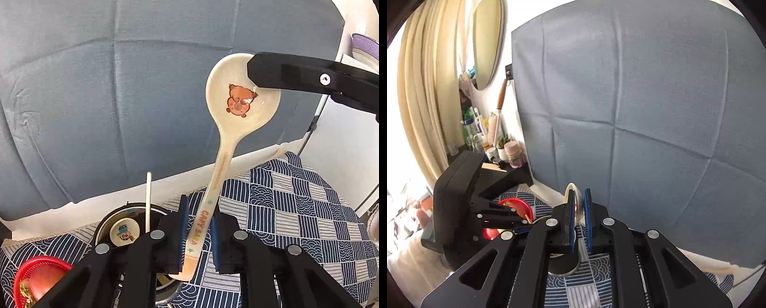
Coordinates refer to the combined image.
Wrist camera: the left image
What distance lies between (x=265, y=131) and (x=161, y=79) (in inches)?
15.28

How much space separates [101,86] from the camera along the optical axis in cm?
22.1

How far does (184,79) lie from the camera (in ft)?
0.932

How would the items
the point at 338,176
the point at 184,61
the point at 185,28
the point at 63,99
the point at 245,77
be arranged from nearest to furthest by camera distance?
the point at 245,77 → the point at 63,99 → the point at 185,28 → the point at 184,61 → the point at 338,176

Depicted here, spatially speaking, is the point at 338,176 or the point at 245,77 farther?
the point at 338,176

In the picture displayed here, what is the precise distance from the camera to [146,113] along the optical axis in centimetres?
29.0

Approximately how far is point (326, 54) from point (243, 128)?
67.1 centimetres

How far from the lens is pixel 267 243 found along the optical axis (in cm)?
32.9

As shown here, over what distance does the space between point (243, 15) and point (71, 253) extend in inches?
21.61

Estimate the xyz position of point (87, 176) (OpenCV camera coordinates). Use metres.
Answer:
(-0.202, 0.044, 0.309)

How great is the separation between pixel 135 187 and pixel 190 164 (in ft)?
0.476

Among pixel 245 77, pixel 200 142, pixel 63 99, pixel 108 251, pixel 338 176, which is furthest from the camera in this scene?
pixel 338 176

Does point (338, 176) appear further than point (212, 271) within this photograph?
Yes

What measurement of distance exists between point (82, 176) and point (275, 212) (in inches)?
17.55

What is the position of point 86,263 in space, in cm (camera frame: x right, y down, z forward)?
(-4.4, 4.5, 5.5)

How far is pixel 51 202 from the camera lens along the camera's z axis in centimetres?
29.4

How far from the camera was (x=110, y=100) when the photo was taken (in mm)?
243

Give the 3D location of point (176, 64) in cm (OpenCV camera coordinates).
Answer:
(-2.2, -14.2, 25.7)

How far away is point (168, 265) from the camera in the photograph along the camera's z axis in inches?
2.56

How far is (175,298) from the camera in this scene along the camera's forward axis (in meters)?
0.229

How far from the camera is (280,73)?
7.3cm

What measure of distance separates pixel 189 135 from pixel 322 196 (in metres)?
0.483
